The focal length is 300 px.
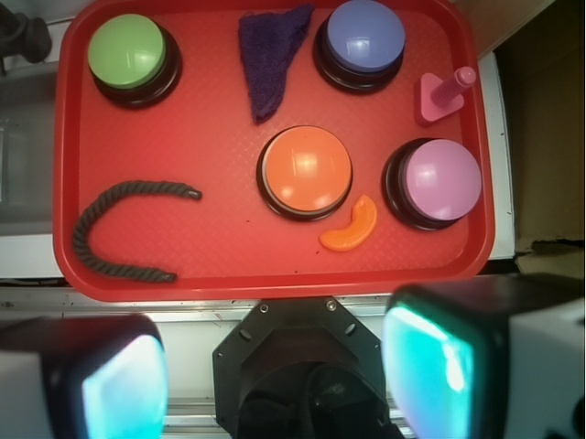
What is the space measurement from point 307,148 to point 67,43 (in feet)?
0.858

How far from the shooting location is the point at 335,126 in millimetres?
288

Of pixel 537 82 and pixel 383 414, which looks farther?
pixel 537 82

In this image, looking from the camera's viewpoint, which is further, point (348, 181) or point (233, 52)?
point (233, 52)

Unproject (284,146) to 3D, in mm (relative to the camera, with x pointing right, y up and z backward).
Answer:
(5, 64, -252)

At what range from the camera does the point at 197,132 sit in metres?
0.285

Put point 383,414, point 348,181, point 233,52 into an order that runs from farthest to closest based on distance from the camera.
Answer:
point 233,52, point 348,181, point 383,414

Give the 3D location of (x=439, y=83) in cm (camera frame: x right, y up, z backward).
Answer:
(15.8, 13.7, -28.3)

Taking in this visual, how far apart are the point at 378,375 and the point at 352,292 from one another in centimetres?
7.6

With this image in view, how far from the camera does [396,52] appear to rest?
0.262 meters

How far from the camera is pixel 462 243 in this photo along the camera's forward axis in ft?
0.939

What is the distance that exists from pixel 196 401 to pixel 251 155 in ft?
0.776

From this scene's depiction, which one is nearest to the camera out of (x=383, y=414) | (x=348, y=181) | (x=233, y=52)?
(x=383, y=414)

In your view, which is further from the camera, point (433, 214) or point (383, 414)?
point (433, 214)

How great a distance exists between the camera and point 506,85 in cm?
29.7

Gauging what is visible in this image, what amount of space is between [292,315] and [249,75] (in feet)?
0.729

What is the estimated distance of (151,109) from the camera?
28.4 centimetres

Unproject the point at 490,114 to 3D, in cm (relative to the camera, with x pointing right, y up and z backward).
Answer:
(22.1, 11.4, -29.9)

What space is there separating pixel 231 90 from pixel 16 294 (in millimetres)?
293

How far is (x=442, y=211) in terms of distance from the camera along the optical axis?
25.7cm

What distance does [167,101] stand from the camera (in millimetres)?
285

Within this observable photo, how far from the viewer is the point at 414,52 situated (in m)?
0.293

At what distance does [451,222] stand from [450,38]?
0.635ft
